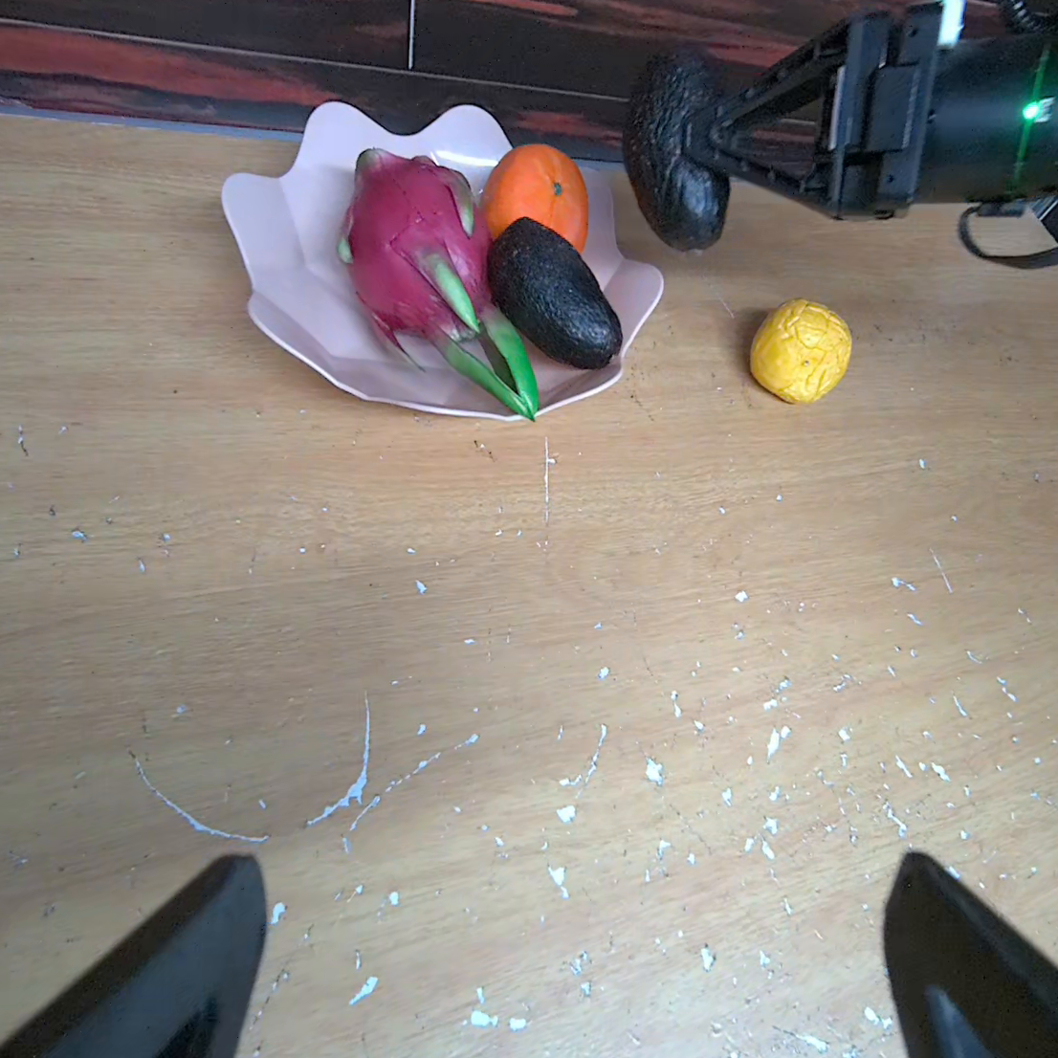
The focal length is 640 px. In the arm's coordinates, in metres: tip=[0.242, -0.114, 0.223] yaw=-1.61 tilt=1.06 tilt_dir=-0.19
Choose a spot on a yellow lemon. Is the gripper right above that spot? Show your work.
Yellow lemon: at (800, 349)
Where the gripper would land: (422, 935)
Error right in the image ≈ 0.214 m
Error up in the image ≈ 0.318 m
Image right, in the arm's axes = (cos(yaw), sin(yaw)) = (cos(-1.61), sin(-1.61)) = (-0.039, -0.999)
Image up, in the arm's axes = (-sin(yaw), cos(yaw)) = (0.999, -0.039)
Move = error right * image right + error up * image up = 0.214 * (-0.039, -0.999) + 0.318 * (0.999, -0.039) = (0.309, -0.226) m
Target = tip + move = (0.242, -0.114) + (0.309, -0.226) = (0.551, -0.340) m
Distance to move = sqrt(0.309^2 + (-0.226)^2) = 0.383 m
Lined up (within 0.02 m)? 0.383 >= 0.02, so no
